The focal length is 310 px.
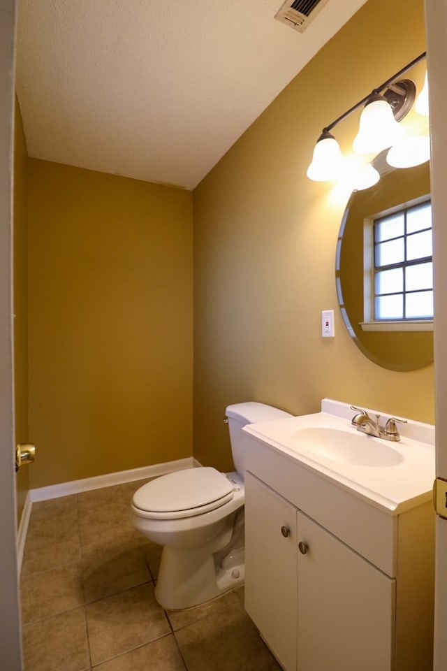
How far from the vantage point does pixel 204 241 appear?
2.51m

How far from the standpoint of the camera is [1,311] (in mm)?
556

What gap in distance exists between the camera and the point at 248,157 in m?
1.92

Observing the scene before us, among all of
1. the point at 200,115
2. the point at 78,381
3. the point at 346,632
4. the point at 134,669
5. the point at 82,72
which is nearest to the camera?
the point at 346,632

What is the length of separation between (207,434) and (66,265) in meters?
1.69

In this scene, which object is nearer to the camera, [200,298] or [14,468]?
[14,468]

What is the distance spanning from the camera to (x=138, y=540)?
1815 mm

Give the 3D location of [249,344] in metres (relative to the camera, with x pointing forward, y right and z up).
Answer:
(1.93, 0.16, -0.05)

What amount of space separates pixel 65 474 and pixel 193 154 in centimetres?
252

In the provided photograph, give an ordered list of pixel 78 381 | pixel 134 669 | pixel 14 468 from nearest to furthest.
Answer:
pixel 14 468 < pixel 134 669 < pixel 78 381

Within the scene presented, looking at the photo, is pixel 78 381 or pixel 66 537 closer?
pixel 66 537

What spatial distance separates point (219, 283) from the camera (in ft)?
7.49

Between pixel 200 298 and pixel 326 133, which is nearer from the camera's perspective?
pixel 326 133

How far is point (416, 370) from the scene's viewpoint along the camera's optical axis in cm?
102

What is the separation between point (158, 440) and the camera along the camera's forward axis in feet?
8.67

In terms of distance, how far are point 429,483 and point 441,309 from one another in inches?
20.7

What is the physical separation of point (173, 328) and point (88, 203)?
1.17 metres

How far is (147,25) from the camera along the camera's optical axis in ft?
4.16

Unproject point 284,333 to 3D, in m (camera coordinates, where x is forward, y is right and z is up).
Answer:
(1.63, 0.32, 0.01)

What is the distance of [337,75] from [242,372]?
156 cm

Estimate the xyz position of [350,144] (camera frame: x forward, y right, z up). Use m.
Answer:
(1.24, 0.51, 0.77)

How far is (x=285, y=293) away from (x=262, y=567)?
118 centimetres

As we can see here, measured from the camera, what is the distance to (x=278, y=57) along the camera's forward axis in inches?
55.9
